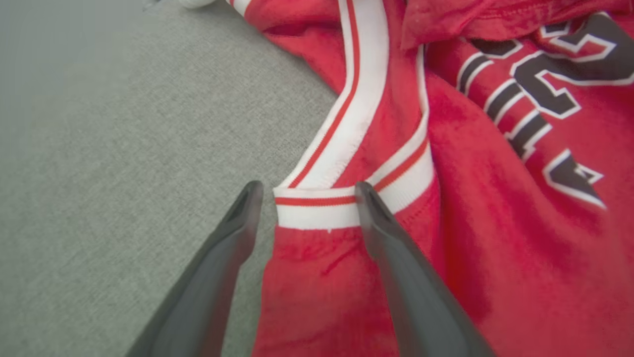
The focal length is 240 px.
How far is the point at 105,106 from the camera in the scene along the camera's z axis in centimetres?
15.8

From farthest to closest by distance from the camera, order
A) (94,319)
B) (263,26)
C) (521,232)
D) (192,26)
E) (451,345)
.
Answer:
(192,26)
(263,26)
(94,319)
(521,232)
(451,345)

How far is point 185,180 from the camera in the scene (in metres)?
0.125

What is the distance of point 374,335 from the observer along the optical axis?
0.284 ft

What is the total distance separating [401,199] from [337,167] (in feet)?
0.100

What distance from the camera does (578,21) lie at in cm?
12.6

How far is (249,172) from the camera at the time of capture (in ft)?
0.401

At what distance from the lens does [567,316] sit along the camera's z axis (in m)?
0.071

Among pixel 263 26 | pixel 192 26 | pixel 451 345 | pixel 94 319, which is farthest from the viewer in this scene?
pixel 192 26

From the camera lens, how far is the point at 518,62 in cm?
13.1

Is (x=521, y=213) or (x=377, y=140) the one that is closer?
(x=521, y=213)

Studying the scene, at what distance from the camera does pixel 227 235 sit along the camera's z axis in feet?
0.244

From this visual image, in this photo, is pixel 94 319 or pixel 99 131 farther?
pixel 99 131

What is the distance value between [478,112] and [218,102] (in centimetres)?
13.4

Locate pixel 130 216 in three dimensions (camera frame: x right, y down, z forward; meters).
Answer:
(-0.095, 0.022, 0.121)

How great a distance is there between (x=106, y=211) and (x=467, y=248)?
17.0 cm

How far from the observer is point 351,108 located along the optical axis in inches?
4.62

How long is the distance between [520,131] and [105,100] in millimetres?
236

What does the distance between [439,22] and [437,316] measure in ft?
0.343

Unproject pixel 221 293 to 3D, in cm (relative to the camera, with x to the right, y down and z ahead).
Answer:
(-2.5, 3.2, 6.3)

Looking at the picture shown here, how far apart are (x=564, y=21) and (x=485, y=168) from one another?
114mm

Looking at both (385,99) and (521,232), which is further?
(385,99)

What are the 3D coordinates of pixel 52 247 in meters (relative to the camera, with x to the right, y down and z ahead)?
(-0.140, 0.039, 0.121)
